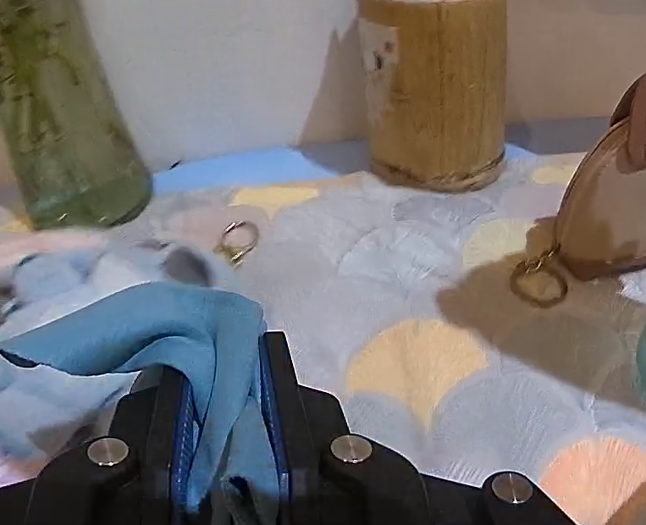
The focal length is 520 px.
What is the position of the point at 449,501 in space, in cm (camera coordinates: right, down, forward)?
(2.2, 3.9, 7.7)

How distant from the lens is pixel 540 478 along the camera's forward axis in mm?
168

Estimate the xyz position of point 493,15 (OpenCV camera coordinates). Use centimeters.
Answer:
(9.8, -12.9, 25.2)

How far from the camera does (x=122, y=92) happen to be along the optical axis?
349 millimetres

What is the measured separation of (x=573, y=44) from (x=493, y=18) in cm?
14.2

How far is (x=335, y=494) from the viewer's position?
2.97 inches

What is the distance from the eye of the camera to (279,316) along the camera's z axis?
9.61 inches

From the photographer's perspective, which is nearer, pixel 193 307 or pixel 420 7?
pixel 193 307

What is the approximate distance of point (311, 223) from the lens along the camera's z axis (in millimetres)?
289

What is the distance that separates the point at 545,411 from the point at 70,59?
0.32 metres

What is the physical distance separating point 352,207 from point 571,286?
0.13m

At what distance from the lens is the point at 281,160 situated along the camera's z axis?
1.219 ft

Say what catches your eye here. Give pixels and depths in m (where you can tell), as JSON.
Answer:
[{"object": "blue plush", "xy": [79, 284], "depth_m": 0.184}, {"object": "glass vase", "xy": [53, 90]}, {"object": "pen holder", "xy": [438, 90], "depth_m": 0.271}, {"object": "blue cloth", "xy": [163, 344], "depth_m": 0.109}]

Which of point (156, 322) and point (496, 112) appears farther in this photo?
point (496, 112)

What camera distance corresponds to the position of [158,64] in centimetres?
33.8

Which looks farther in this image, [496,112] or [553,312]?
[496,112]

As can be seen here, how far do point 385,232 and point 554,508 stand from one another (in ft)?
0.70

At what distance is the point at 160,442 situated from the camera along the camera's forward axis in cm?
8.0
